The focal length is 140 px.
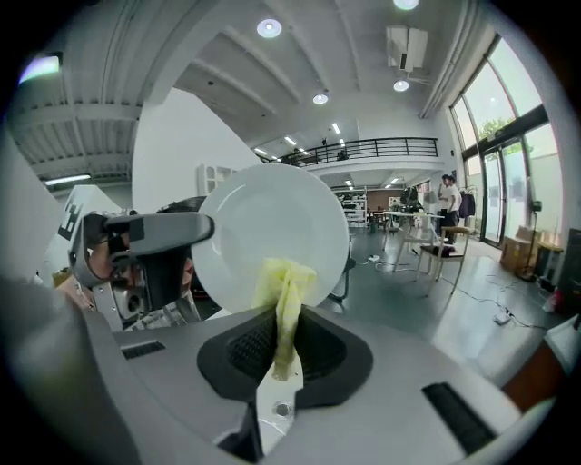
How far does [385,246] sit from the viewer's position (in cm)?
243.0

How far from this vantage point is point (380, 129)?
159.78 inches

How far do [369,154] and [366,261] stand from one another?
16.106 feet

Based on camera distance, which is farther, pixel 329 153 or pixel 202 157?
pixel 329 153

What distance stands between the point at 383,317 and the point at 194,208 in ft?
6.395

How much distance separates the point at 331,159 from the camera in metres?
5.472

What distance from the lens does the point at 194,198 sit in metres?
1.217

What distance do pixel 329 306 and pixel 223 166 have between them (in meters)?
3.183

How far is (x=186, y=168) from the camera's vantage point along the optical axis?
6.567ft

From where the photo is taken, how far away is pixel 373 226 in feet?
12.688

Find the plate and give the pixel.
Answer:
(273,232)

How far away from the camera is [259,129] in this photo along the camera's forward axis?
5.427 metres

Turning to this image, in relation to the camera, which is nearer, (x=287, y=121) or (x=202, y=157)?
(x=202, y=157)

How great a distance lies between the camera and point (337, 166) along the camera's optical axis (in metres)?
5.063

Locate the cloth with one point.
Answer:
[284, 295]

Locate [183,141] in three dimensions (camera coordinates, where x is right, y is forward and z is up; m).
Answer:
(-1.995, 1.839, 1.790)

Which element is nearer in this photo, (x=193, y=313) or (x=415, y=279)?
(x=193, y=313)

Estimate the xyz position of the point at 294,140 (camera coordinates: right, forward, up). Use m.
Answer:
(0.162, 5.745, 4.650)

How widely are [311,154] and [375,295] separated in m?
6.159
